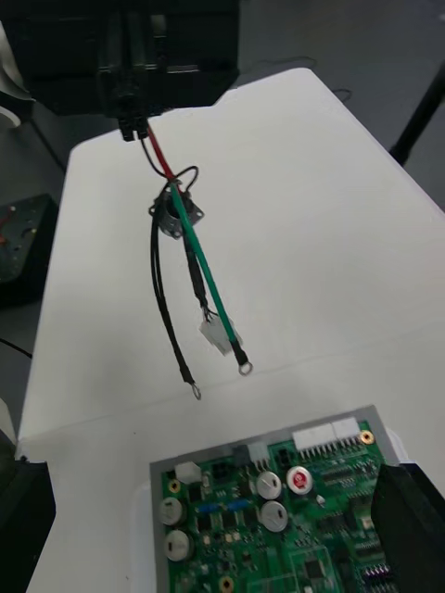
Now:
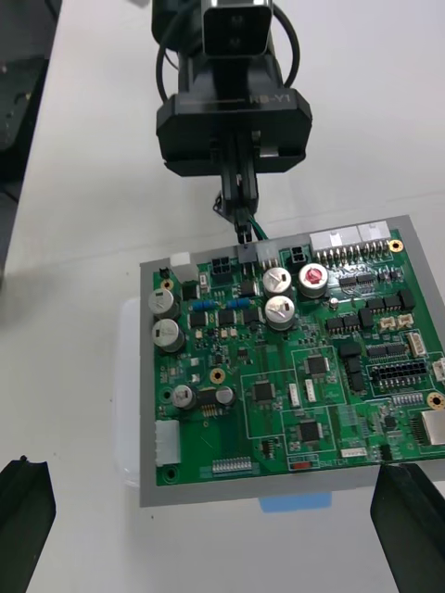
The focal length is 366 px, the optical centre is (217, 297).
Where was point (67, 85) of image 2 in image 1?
[72, 247]
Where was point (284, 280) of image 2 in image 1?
[275, 485]
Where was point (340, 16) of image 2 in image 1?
[299, 175]
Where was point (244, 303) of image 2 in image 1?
[243, 504]
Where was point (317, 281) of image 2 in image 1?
[303, 485]
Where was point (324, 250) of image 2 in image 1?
[306, 449]
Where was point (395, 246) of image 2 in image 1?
[366, 437]
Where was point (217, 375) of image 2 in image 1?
[226, 584]
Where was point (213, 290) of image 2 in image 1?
[215, 490]
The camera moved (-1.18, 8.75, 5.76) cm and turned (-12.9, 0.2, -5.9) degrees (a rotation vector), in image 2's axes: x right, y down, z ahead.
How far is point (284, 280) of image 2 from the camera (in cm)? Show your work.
Same point in image 1: (275, 485)
Lens distortion: small
Without the rotation = (275, 485) rotated by (12.9, -0.2, 5.9) degrees = (255, 395)
Disparity in y = 395 - 280 = 115 px
Pixels from centre = 395 - 297 = 98 px
Depth = (focal length × move down - pixels from centre × move ahead) / disparity = (366 × 8.75 - 98 × 5.76) / 115 = (3202.5 - 564.48) / 115 = 2638.02 / 115 = 22.9 cm
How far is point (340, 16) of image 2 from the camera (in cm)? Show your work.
Same point in image 1: (299, 175)
Lens distortion: too large to triangulate
Depth ≈ 60.2 cm
